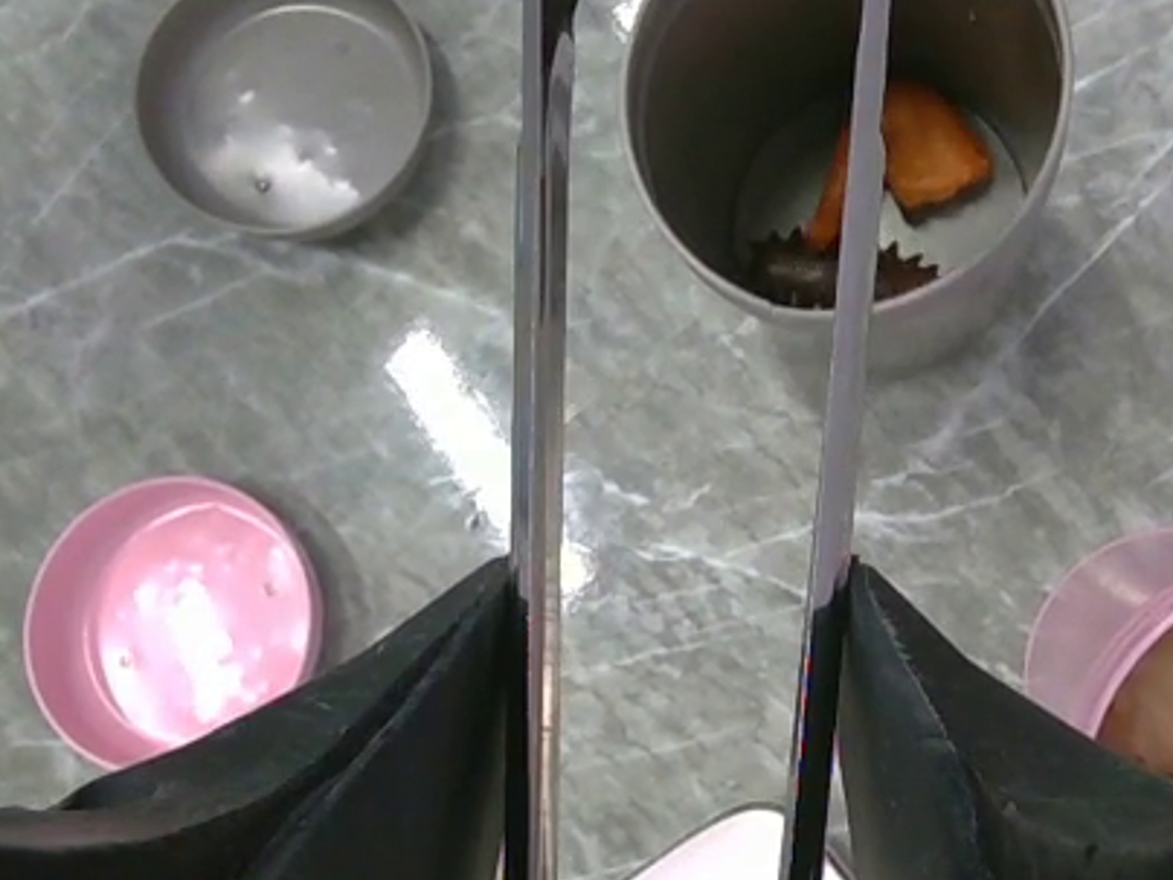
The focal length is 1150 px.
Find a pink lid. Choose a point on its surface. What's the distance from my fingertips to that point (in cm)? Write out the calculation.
Where the fingertips would meet: pixel (677, 586), depth: about 14.9 cm
Pink lid: pixel (178, 608), depth: about 45.0 cm
Ahead = object depth - fingertip depth = 45.0 - 14.9 = 30.1 cm
Right of the fingertips: about -20.8 cm
Down from the fingertips: about 4.7 cm
Straight-line distance = sqrt(ahead^2 + right^2 + down^2) = sqrt(30.1^2 + (-20.8)^2 + 4.7^2) = 36.9 cm
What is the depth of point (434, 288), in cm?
44.4
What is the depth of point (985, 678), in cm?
10.2
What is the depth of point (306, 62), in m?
0.452
